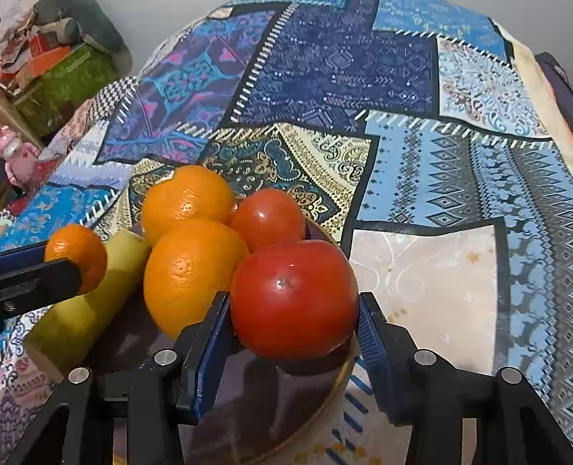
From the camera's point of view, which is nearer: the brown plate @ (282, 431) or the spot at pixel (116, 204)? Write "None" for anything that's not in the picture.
The brown plate @ (282, 431)
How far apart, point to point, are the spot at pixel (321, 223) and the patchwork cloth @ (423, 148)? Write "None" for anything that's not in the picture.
0.116 m
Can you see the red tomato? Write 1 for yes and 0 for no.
1
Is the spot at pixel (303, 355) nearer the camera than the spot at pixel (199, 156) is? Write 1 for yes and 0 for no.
1
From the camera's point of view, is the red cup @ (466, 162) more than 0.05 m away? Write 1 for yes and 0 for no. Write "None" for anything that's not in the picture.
None
